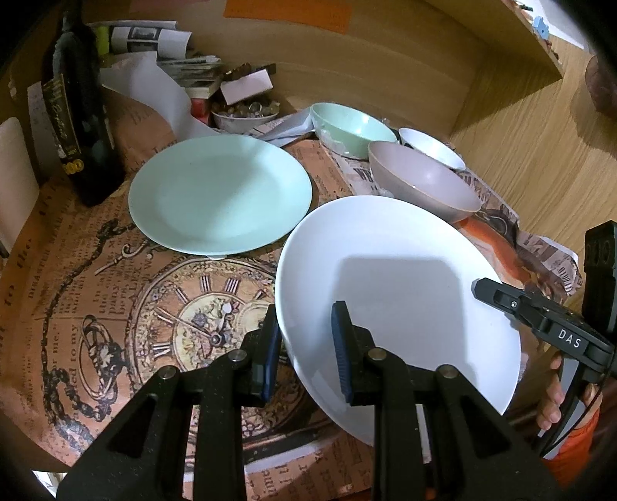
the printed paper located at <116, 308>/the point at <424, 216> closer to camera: the printed paper located at <116, 308>
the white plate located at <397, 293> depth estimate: 165 millimetres
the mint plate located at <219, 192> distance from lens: 237 millimetres
